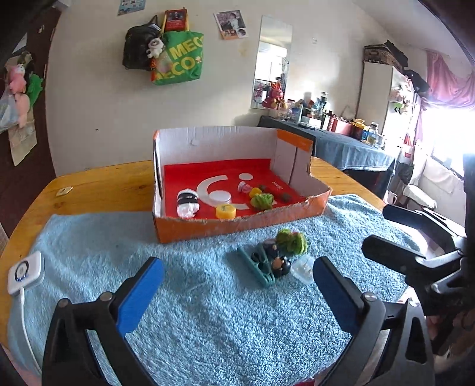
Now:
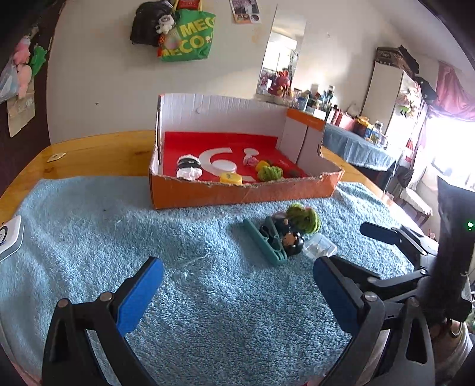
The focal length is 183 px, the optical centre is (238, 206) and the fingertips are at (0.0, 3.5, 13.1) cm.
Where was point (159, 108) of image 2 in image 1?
[156, 147]
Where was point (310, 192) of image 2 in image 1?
[301, 213]
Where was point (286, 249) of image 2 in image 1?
[274, 272]
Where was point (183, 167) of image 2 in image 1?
[182, 202]
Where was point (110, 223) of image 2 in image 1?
[124, 257]
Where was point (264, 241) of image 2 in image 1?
[254, 267]
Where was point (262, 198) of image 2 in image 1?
[255, 225]
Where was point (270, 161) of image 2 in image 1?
[263, 186]
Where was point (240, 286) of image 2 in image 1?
[235, 306]
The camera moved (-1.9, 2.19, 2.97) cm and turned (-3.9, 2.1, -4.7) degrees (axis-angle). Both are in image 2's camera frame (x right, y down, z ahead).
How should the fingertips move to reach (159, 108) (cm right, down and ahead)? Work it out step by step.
In image 1: (156, 147)
Lens distortion: too large to triangulate
Depth ~ 20.3 cm
Right of the camera ~ -10.6 cm
Down from the camera ~ -13.1 cm
From the fingertips = (right, down, depth) - fingertips = (-10.6, -13.1, 20.3) - (0.0, 3.5, 13.1) = (-10.6, -16.6, 7.2) cm
Between the fingers? no
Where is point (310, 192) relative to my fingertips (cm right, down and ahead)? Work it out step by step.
In image 1: (301, 213)
Lens distortion: too large to triangulate
Depth ~ 25.8 cm
Right of the camera ~ 10.8 cm
Down from the camera ~ -2.0 cm
From the fingertips = (right, down, depth) - fingertips = (10.8, -2.0, 25.8) - (0.0, 3.5, 13.1) = (10.8, -5.5, 12.7) cm
Between the fingers? no
